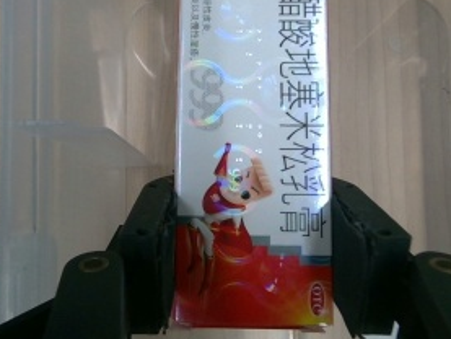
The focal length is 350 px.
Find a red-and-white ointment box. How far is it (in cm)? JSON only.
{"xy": [253, 176], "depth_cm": 9.4}
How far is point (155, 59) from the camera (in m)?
0.183
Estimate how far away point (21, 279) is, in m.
0.177
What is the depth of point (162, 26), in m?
0.184
